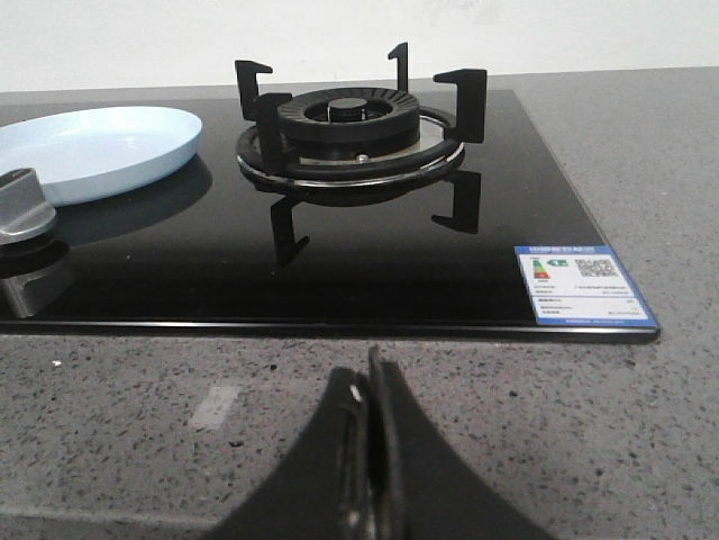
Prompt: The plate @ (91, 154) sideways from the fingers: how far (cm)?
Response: 21.4 to the left

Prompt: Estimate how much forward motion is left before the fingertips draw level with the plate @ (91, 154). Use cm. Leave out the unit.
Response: 34.0

